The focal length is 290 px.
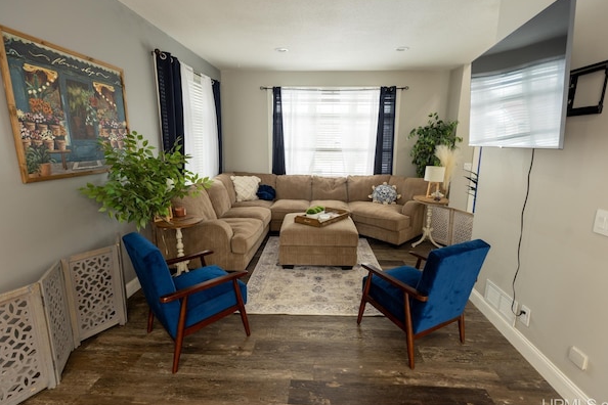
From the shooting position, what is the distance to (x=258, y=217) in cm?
381

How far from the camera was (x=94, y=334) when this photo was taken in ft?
6.96

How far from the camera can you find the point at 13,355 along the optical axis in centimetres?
160

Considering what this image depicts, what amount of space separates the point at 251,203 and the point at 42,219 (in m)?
2.78

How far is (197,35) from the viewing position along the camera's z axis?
3.23 m

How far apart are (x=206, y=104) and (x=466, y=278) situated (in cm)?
403

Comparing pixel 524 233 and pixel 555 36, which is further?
pixel 524 233

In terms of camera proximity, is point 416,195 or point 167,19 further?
point 416,195

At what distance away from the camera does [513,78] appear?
1.72 metres

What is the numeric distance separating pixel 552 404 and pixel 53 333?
2892 millimetres

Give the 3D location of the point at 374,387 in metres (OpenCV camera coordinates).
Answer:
(0.42, 1.11, 1.69)

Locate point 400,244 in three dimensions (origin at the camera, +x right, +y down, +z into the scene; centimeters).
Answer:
(136, 60, 397)

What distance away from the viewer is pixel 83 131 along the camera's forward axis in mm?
2107

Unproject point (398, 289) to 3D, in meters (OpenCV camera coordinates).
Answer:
(0.66, 0.61, 1.96)

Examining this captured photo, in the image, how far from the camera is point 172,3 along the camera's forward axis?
8.08ft

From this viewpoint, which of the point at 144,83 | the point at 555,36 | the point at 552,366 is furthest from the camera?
the point at 144,83

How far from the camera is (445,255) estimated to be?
1619 millimetres

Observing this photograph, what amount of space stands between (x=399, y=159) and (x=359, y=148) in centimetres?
73

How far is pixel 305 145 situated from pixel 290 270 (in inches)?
103

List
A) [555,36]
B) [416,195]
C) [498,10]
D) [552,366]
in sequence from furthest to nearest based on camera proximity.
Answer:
1. [416,195]
2. [498,10]
3. [552,366]
4. [555,36]

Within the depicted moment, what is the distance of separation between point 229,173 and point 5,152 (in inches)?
134

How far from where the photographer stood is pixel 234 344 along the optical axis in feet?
6.76

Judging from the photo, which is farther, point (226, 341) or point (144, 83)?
point (144, 83)
